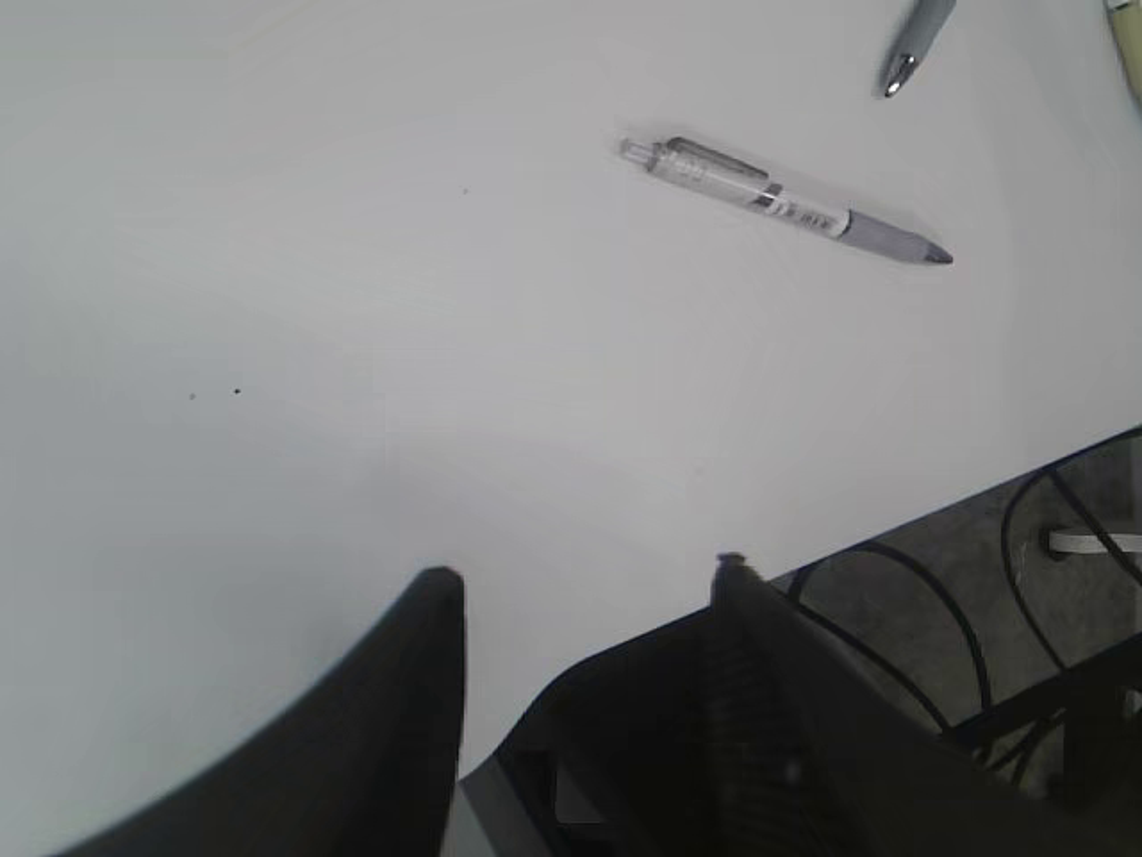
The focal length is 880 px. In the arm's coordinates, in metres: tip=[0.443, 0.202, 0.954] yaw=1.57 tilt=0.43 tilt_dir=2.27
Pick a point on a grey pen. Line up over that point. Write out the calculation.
Grey pen: at (680, 161)
Going straight down, the gripper lands at: (397, 441)
Gap right in the picture ≈ 0.100 m
Gap up in the picture ≈ 0.097 m
Picture right, in the arm's axes = (cos(yaw), sin(yaw)) = (cos(1.57), sin(1.57)) = (0.001, 1.000)
Picture up, in the arm's axes = (-sin(yaw), cos(yaw)) = (-1.000, 0.001)
Move = gap right * picture right + gap up * picture up = 0.100 * (0.001, 1.000) + 0.097 * (-1.000, 0.001) = (-0.097, 0.100) m
Target = tip + move = (0.443, 0.202) + (-0.097, 0.100) = (0.346, 0.302) m
Distance to move = sqrt((-0.097)^2 + 0.100^2) = 0.139 m
Already lined up (within 0.02 m)? 0.139 >= 0.02, so no
